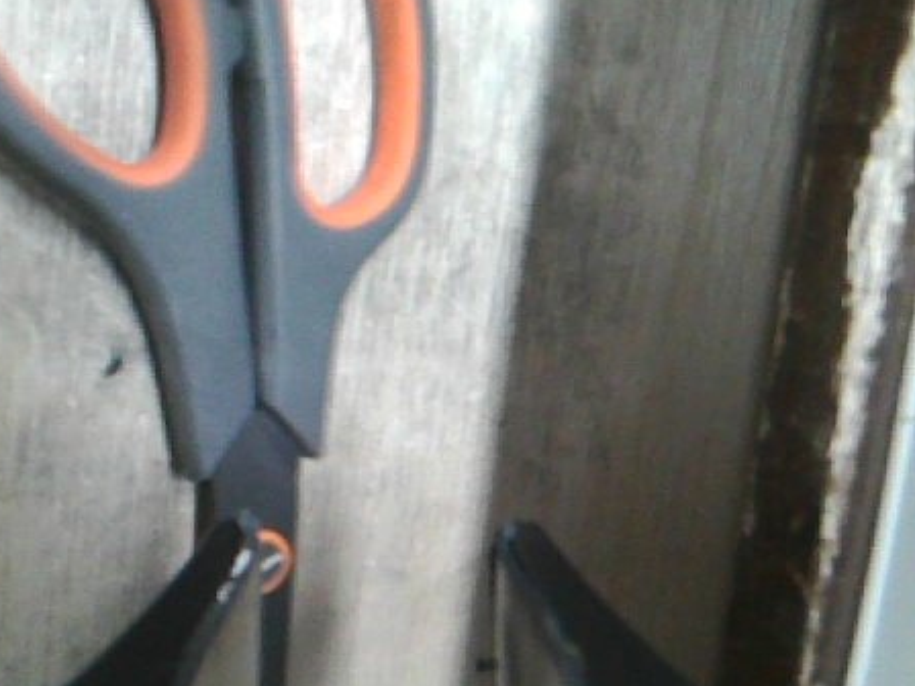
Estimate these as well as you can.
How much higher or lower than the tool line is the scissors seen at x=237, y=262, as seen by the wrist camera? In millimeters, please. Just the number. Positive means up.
22

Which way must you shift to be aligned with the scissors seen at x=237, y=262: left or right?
left

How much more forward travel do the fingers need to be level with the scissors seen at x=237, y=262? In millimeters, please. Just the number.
60

